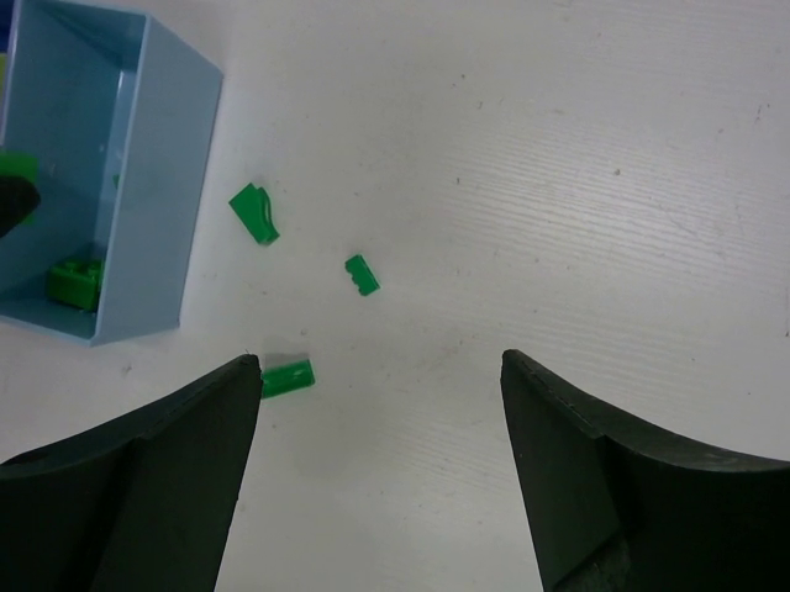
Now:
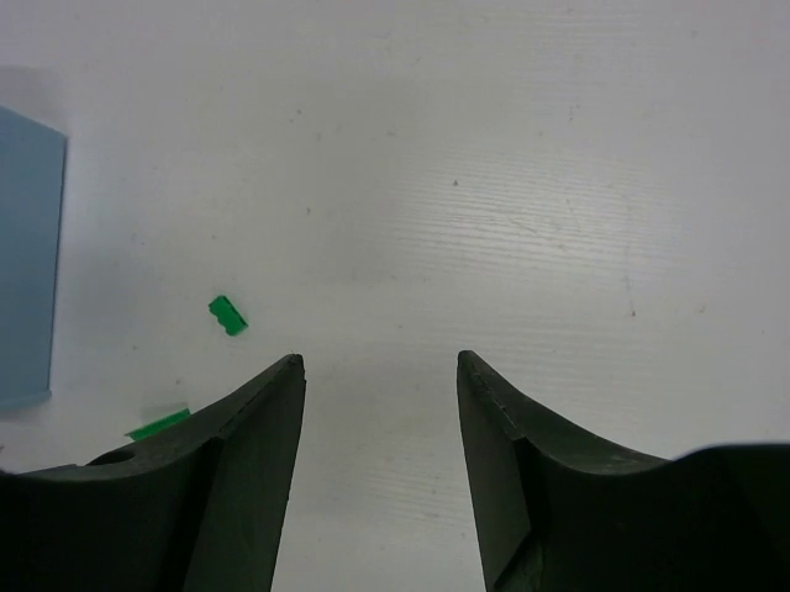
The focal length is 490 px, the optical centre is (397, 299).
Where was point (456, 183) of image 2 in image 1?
[618, 172]
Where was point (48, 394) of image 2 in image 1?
[177, 324]
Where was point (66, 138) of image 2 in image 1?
[222, 76]
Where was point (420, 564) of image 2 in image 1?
[516, 545]
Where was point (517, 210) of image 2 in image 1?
[679, 209]
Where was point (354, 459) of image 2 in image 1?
[467, 434]
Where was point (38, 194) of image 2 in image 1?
[197, 129]
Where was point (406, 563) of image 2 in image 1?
[502, 541]
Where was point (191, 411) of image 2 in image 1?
[312, 362]
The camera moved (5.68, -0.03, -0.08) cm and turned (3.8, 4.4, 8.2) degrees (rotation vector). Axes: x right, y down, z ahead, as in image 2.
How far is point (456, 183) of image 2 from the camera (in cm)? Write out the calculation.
Same point in image 1: (618, 172)
Lens distortion: small
Without the rotation = (618, 172) rotated by (-3.8, -4.4, -8.2) degrees = (554, 183)
Parallax in x = 554 - 456 = 98 px
Pixels from centre = 554 - 397 = 157 px
Depth = (focal length × move right - pixels from centre × move ahead) / parallax = (490 × 5.68 - 157 × (-0.08)) / 98 = (2783.2 - (-12.56)) / 98 = 2795.76 / 98 = 28.5 cm
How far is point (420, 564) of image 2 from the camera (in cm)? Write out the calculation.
Same point in image 1: (516, 545)
Lens distortion: small
Without the rotation = (516, 545) rotated by (-3.8, -4.4, -8.2) degrees = (517, 565)
Parallax in x = 517 - 420 = 97 px
Pixels from centre = 517 - 397 = 120 px
Depth = (focal length × move right - pixels from centre × move ahead) / parallax = (490 × 5.68 - 120 × (-0.08)) / 97 = (2783.2 - (-9.6)) / 97 = 2792.8 / 97 = 28.8 cm
